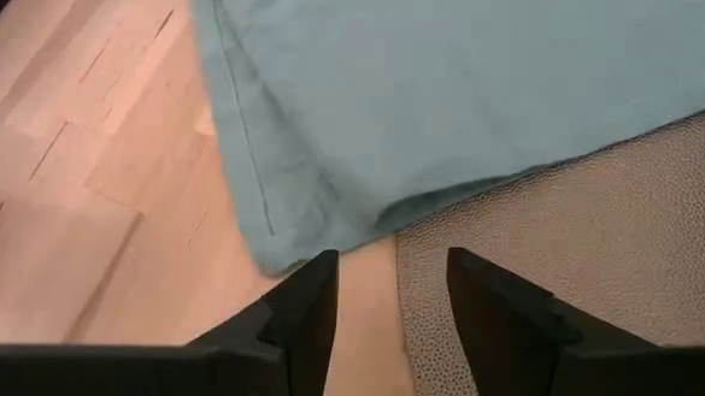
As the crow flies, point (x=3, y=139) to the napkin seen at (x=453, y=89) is 24.4 centimeters.
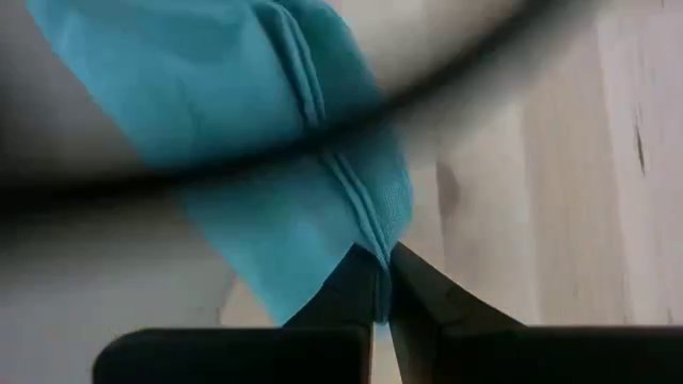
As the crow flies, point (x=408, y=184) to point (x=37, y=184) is 19.9 centimeters.
